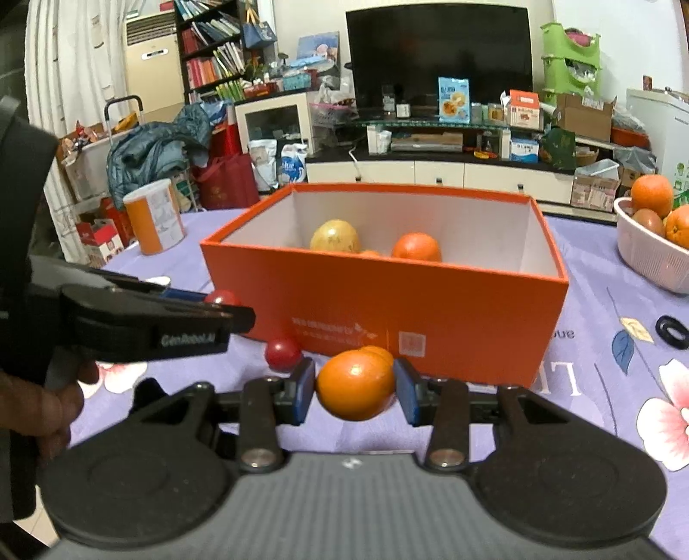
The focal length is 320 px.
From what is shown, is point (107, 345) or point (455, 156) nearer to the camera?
point (107, 345)

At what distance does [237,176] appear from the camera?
1510 millimetres

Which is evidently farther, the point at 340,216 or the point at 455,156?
the point at 455,156

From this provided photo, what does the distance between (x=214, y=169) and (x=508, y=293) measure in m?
1.561

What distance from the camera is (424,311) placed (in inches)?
8.27

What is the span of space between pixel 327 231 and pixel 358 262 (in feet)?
0.526

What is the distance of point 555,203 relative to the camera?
1338mm

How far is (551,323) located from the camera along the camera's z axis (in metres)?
0.181

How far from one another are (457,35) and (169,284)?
1.775 m

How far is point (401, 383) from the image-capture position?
0.119 m

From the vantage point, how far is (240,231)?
306mm

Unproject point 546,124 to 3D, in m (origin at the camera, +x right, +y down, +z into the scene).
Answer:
(1.058, -0.898, 1.384)

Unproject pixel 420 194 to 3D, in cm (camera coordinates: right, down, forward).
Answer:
(7.1, -10.0, 33.7)

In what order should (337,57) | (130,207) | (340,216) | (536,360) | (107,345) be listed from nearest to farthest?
(107,345)
(536,360)
(340,216)
(130,207)
(337,57)

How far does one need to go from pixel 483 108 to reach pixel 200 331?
1664 mm

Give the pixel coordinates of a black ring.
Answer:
(672,332)

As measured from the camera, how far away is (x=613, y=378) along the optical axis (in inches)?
8.13

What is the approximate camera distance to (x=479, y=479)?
49 mm
